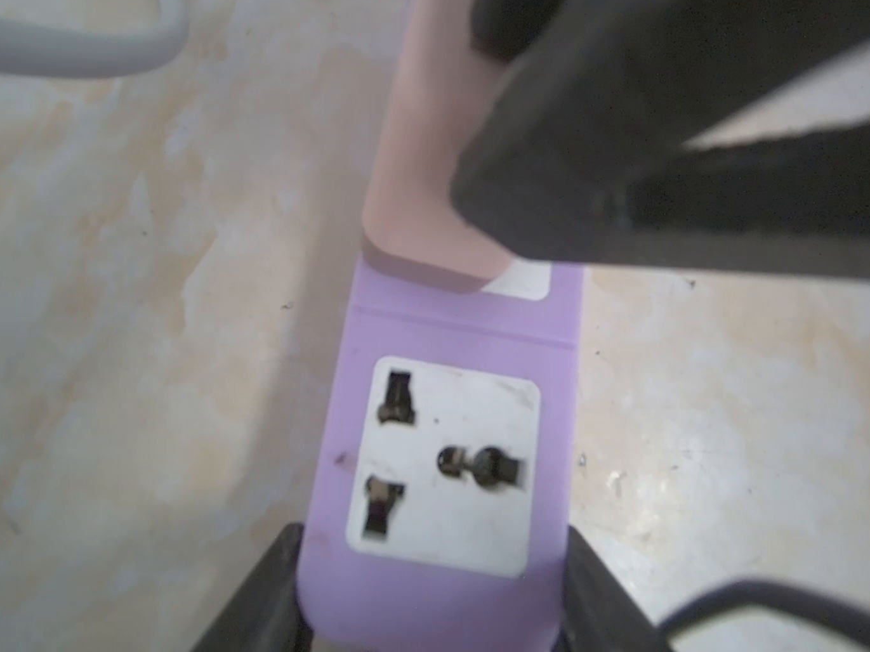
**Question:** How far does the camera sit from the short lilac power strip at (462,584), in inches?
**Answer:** 2.7 in.

